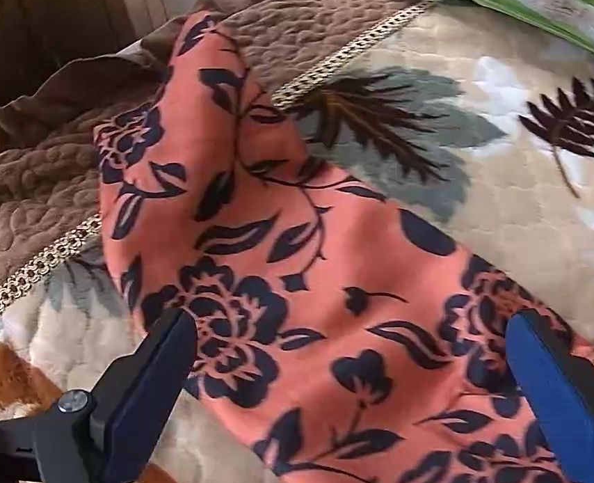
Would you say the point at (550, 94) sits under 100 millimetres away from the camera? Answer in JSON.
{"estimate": false}

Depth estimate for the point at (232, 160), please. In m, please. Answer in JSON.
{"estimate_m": 0.210}

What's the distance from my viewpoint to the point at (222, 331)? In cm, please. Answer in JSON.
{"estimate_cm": 18.3}

